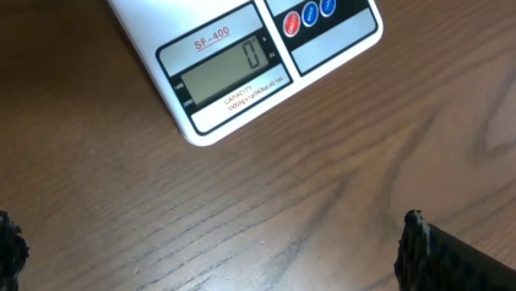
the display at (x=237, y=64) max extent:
50mm.
